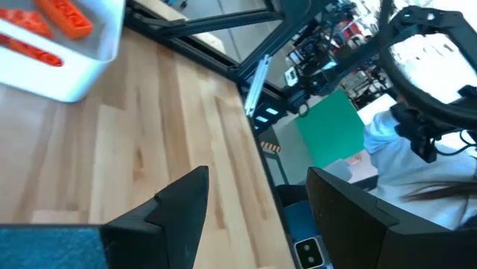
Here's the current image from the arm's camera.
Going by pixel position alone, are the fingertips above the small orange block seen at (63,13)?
No.
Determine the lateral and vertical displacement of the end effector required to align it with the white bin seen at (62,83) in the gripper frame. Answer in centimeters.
Aligning the claw with the white bin seen at (62,83) in gripper coordinates takes 20.1cm to the left and 2.2cm up.
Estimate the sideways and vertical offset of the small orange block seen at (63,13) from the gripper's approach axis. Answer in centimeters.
The sideways and vertical offset from the gripper's axis to the small orange block seen at (63,13) is 25.1cm to the left and 10.1cm up.
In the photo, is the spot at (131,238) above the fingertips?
No.
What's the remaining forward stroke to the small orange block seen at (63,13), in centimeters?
26.5cm along the approach axis.
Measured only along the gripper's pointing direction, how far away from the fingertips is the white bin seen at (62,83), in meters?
Close to 0.162m.
